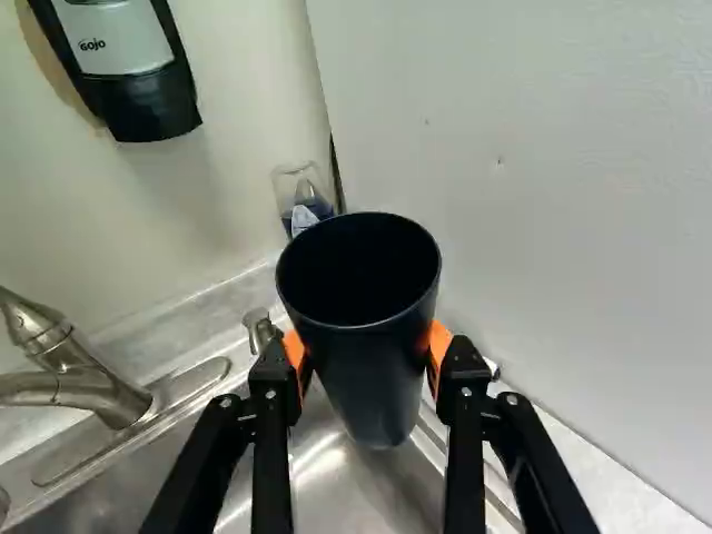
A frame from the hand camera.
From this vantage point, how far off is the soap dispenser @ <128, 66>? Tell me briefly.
In this image, the depth of the soap dispenser @ <128, 66> is roughly 9.2 in.
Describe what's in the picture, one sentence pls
A gripper with orange fingertips is holding a dark, empty-looking cup over a stainless steel sink, with a faucet on the left and a GOJO dispenser on the wall.
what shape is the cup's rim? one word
Round
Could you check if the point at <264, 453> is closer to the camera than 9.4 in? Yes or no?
yes
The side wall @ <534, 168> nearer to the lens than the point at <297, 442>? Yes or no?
yes
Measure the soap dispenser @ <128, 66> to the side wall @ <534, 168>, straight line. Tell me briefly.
Measured point to point, the soap dispenser @ <128, 66> and the side wall @ <534, 168> are 14.4 in apart.
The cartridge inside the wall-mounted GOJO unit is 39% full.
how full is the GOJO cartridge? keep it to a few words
39% full
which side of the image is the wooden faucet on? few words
Left, but it's metal, not wood.
